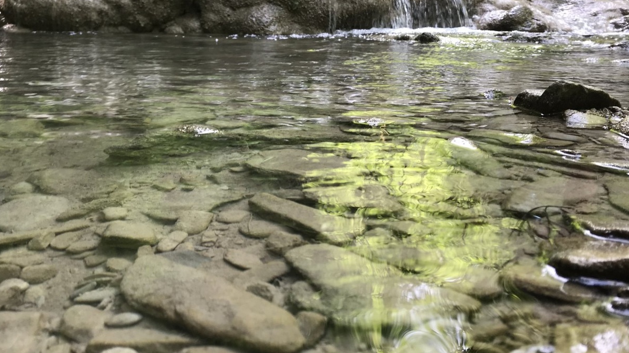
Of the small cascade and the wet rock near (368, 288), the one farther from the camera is the small cascade.
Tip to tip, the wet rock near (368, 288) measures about 0.27 meters.
